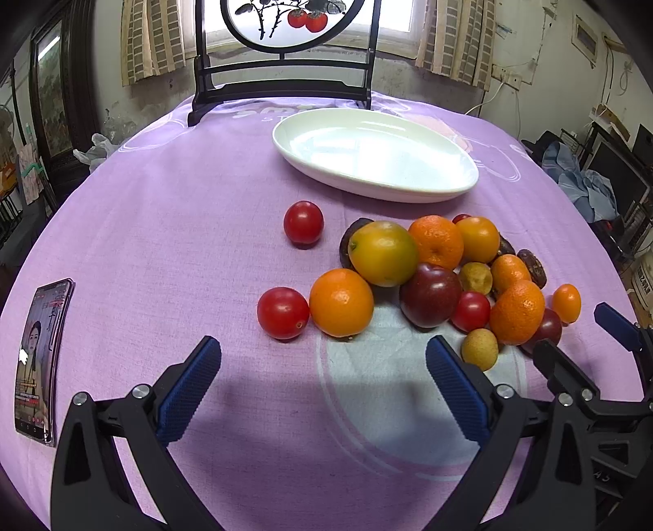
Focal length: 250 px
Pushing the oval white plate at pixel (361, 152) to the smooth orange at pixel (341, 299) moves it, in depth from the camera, closer
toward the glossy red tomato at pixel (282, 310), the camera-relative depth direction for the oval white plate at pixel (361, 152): closer
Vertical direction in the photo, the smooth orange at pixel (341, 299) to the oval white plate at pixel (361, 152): up.
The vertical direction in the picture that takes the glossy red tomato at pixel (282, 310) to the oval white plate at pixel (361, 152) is up.
